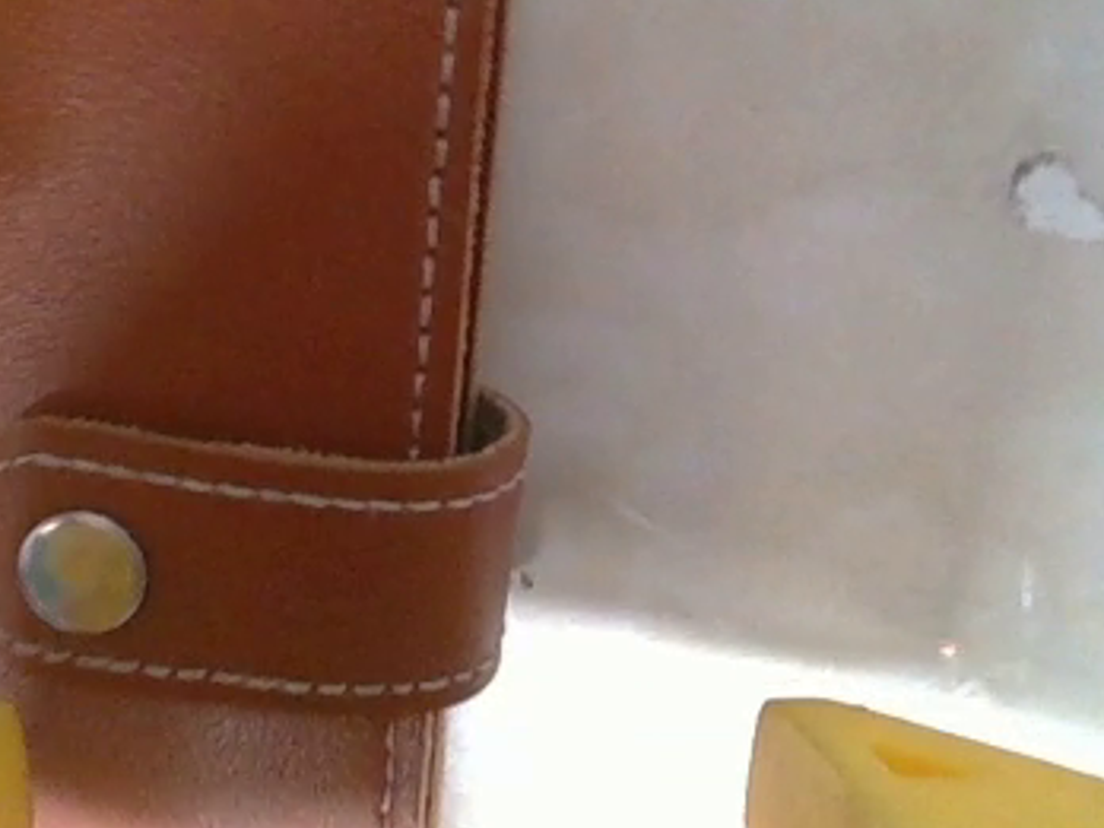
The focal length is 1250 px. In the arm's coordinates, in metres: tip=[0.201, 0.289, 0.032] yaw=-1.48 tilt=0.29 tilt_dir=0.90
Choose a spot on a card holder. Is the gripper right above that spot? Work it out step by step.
Card holder: at (122, 442)
Where the gripper would land: (395, 744)
Offset right in the picture ≈ -0.020 m
Offset up in the picture ≈ 0.024 m
Picture right, in the arm's axes = (cos(yaw), sin(yaw)) = (cos(-1.48), sin(-1.48)) = (0.091, -0.996)
Picture up, in the arm's axes = (-sin(yaw), cos(yaw)) = (0.996, 0.091)
Move = offset right × picture right + offset up × picture up = -0.020 × (0.091, -0.996) + 0.024 × (0.996, 0.091) = (0.022, 0.022) m
New position = tip + move = (0.201, 0.289) + (0.022, 0.022) = (0.223, 0.311) m
Length of the move = √(0.022² + 0.022²) = 0.031 m
Lined up (within 0.02 m)? 0.031 ≥ 0.02, so no
